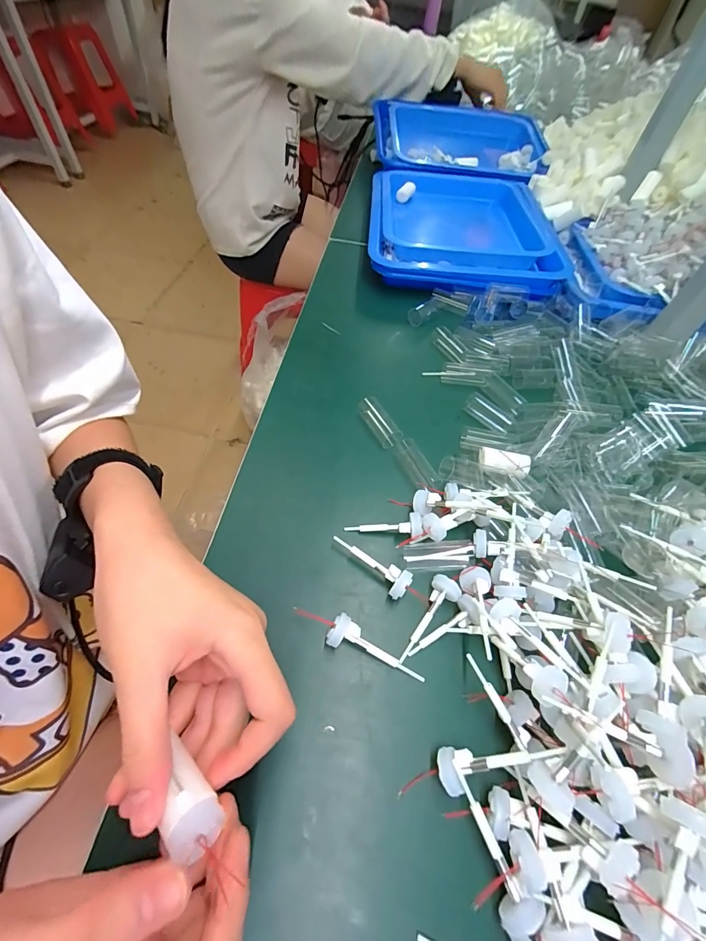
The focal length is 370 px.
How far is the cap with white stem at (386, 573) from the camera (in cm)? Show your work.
Opposite edges: (334, 535), (398, 598)
Actual span ≈ 6.5 cm
Span in pixels = √((398 - 334)² + (598 - 535)²) = 90 px
Distance = focal length × actual span / span in pixels = 370 × 6.5 / 90 = 26.7 cm
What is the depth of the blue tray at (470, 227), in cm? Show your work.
Opposite edges: (368, 247), (573, 266)
Actual span ≈ 30.5 cm
Span in pixels = √((573 - 368)² + (266 - 247)²) = 206 px
Distance = focal length × actual span / span in pixels = 370 × 30.5 / 206 = 54.8 cm
